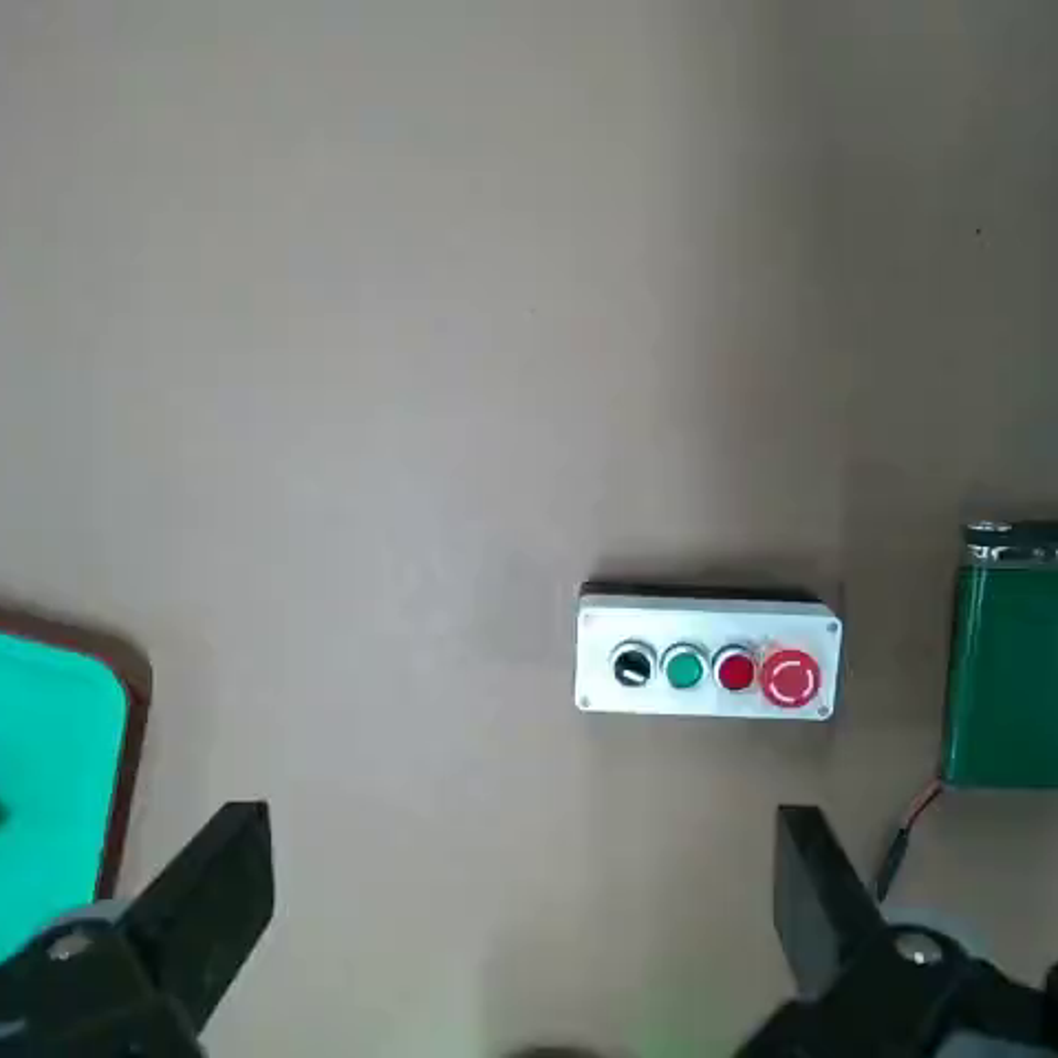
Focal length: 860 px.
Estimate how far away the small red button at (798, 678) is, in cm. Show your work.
Physical size ≈ 3.6 cm
Edges: (763, 678), (821, 678)
Size in the image = 821 − 763 = 58 px
Distance from the camera = focal length × physical size ÷ size in the image = 860 × 3.6 ÷ 58 = 53.4 cm
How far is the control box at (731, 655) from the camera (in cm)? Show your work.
Physical size ≈ 17.0 cm
Edges: (576, 647), (838, 661)
Size in the image = √((838 − 576)² + (661 − 647)²) = 262 px
Distance from the camera = focal length × physical size ÷ size in the image = 860 × 17.0 ÷ 262 = 55.8 cm
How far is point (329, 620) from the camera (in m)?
0.623
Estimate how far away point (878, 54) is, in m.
0.541
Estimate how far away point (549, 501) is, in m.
0.602
